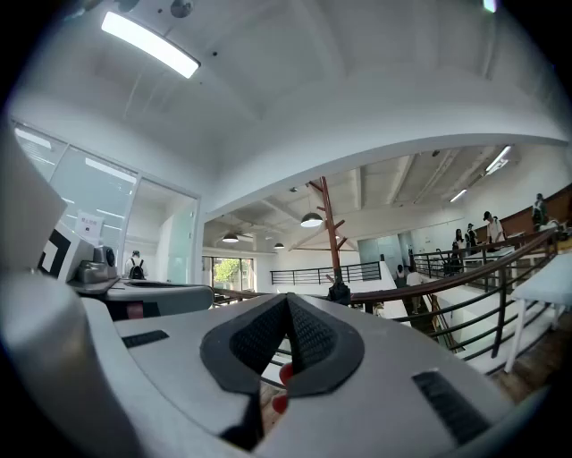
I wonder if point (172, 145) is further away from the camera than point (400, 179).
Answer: No
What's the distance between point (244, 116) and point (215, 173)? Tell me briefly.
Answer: I'd say 1.19 meters.
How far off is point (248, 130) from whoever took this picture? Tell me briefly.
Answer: Close to 2.16 meters.
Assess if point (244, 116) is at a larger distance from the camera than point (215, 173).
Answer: No
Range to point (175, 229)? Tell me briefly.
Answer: About 2.24 meters from the camera.
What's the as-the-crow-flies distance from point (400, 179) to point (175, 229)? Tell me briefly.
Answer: approx 5.98 meters
